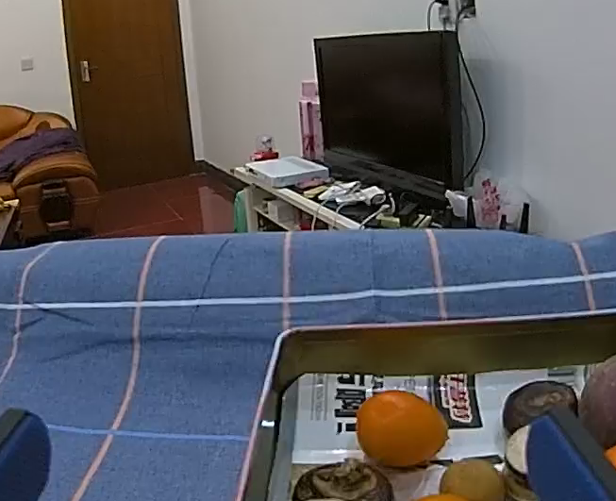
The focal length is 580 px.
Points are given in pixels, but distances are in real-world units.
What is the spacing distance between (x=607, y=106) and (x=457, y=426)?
3.948 feet

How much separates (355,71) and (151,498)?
1814 mm

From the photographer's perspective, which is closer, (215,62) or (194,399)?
(194,399)

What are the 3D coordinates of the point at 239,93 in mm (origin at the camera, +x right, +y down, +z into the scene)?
(-421, -967, 3468)

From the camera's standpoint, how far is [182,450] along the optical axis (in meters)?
0.270

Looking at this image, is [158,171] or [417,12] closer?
[417,12]

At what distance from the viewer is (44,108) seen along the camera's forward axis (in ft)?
12.502

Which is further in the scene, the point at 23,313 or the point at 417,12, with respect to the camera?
the point at 417,12

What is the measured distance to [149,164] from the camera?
431.0cm

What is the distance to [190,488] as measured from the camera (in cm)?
24.4

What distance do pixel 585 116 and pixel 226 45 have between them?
2.688 metres

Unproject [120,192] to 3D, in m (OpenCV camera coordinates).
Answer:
(-1.378, -0.424, 4.089)

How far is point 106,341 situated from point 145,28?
13.787 feet

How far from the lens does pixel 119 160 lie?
419.1 cm

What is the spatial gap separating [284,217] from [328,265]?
1.853m

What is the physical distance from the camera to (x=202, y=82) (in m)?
4.096

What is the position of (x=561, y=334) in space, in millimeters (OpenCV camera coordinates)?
(134, 44, 282)

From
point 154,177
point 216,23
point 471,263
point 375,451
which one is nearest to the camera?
point 375,451

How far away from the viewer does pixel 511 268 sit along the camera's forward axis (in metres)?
0.325

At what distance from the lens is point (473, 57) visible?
1.584 m

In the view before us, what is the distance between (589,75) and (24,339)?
4.350 feet

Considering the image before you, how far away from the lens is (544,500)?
9.6cm

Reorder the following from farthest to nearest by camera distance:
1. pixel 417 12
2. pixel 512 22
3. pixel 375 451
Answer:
pixel 417 12, pixel 512 22, pixel 375 451
